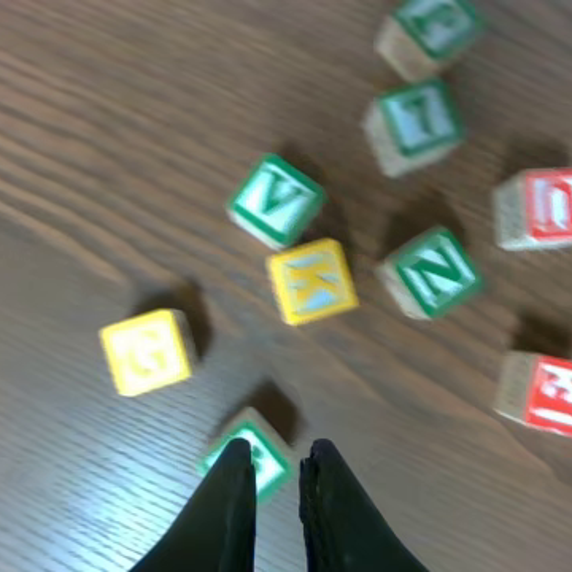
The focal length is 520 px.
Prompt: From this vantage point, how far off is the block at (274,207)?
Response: 8.6 inches

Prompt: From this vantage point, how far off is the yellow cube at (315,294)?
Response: 8.6 inches

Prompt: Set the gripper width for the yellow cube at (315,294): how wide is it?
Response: 1.3 inches

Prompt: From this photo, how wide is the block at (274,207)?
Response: 1.3 inches

